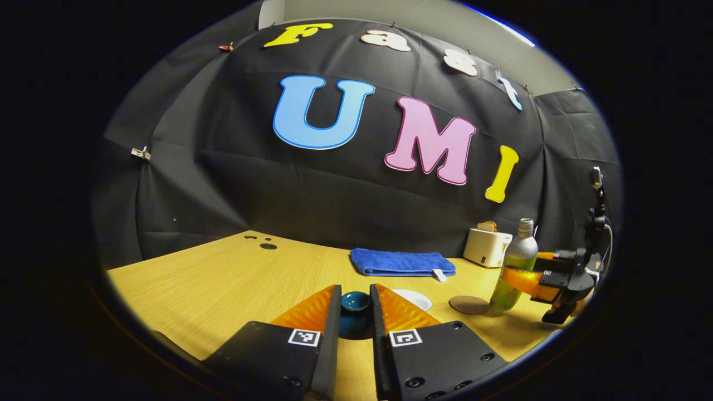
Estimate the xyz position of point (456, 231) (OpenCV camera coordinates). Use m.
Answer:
(0.424, 0.123, 0.659)

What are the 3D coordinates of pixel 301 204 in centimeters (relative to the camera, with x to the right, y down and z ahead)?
(-18.0, -0.6, 56.8)

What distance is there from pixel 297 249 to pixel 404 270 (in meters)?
0.327

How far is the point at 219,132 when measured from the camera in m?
0.442

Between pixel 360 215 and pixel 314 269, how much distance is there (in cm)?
27.1

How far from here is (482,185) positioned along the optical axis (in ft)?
2.086

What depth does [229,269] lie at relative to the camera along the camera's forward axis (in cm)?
26.7

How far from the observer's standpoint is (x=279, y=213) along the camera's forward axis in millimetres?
567

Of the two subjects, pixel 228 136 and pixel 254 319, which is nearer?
pixel 254 319

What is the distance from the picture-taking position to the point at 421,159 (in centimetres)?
58.8

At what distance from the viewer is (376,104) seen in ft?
1.748

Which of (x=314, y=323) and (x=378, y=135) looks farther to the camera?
(x=378, y=135)

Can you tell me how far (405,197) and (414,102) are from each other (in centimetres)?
42.5

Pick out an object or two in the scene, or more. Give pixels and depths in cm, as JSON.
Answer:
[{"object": "lid", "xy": [354, 301], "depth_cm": 11.7}]

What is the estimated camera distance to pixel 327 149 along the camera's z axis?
0.536 m

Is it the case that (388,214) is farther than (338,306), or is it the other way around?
(388,214)

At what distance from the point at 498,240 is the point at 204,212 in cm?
110.2

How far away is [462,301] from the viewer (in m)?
0.274
